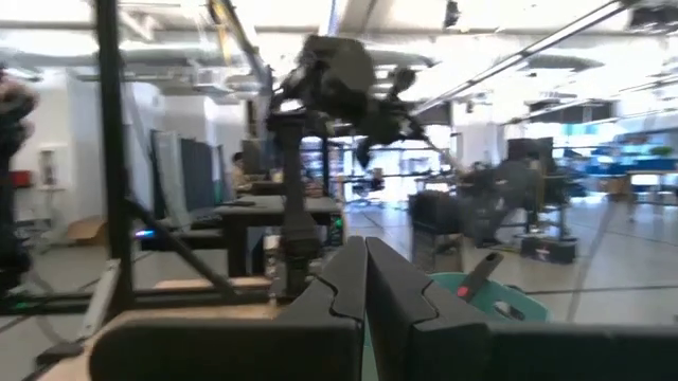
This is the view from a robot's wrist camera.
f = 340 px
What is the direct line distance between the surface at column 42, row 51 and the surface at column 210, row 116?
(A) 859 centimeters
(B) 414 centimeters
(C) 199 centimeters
(C)
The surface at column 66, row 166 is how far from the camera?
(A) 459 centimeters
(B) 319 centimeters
(A)
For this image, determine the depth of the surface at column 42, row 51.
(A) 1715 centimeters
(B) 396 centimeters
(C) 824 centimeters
(B)
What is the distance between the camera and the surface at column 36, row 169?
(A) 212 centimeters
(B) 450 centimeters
(B)
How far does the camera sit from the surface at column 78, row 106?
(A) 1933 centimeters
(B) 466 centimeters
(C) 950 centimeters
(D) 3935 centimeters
(B)
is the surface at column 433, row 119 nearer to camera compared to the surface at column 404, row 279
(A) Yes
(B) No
(B)
